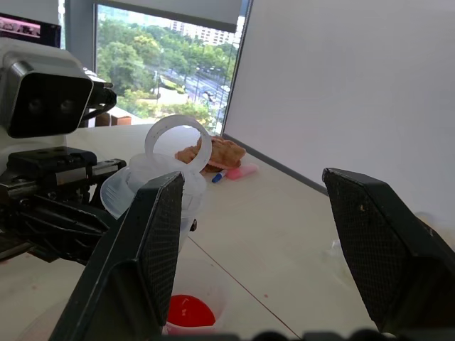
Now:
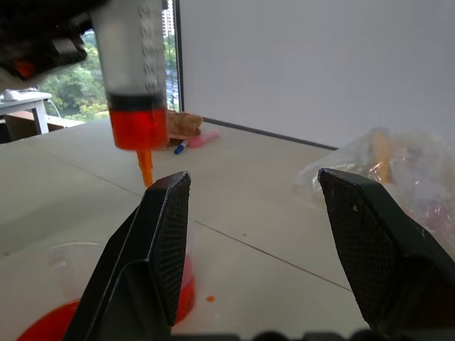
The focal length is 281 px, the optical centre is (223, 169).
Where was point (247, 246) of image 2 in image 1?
[267, 313]
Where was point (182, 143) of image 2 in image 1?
[221, 172]
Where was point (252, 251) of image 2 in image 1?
[272, 321]
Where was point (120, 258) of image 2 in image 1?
on the gripper
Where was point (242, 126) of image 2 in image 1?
[281, 165]
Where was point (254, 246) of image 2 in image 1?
[274, 316]
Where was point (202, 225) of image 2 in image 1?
[227, 275]
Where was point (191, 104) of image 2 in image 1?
[236, 129]
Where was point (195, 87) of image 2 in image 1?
[245, 115]
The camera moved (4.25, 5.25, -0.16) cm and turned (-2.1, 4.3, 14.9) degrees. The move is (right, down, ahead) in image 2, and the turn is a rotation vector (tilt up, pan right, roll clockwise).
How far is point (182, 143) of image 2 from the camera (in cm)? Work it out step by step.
Same point in image 1: (221, 172)
Lens distortion: small
With the camera's turn undone = (221, 172) rotated by (2.1, -4.3, -14.9) degrees = (200, 165)
Disparity in y = 165 - 143 = 22 px
Pixels from centre = 165 - 169 = -4 px
Depth = (focal length · move down - pixels from centre · move ahead) / disparity = (281 · 5.25 - (-4) · (-0.16)) / 22 = (1475.25 - 0.64) / 22 = 1474.61 / 22 = 67.0 cm
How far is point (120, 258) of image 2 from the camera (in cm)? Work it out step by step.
Same point in image 1: it moves with the camera, so can't triangulate
Depth by eye ≈ 6.0 cm
